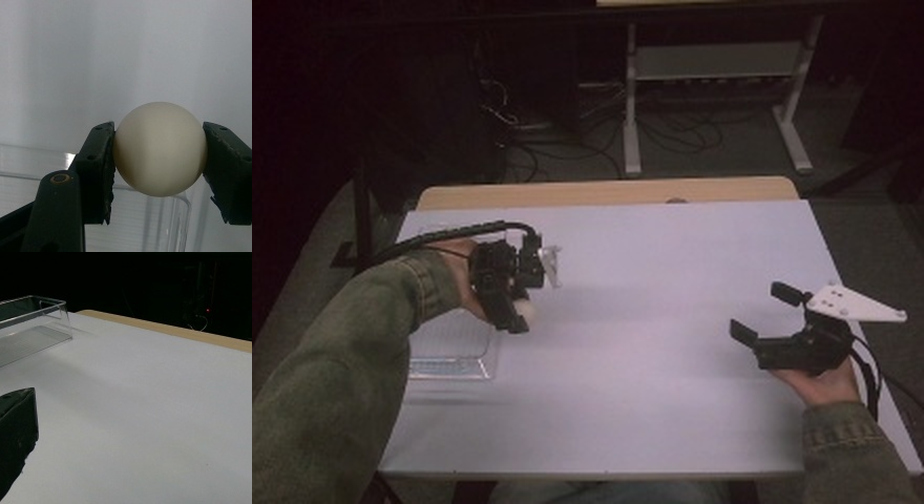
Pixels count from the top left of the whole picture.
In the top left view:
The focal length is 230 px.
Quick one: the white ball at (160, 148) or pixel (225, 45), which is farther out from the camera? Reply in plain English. My answer is pixel (225, 45).
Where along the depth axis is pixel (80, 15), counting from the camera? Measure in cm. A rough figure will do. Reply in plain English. Looks like 23 centimetres.
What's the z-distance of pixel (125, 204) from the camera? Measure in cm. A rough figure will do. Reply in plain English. 27 centimetres or so.
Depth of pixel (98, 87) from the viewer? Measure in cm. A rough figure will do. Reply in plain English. Somewhere near 24 centimetres.
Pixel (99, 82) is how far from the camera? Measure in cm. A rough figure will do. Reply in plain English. Pixel (99, 82) sits about 24 centimetres away.
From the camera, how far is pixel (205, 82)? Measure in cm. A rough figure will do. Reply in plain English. Maybe 22 centimetres.
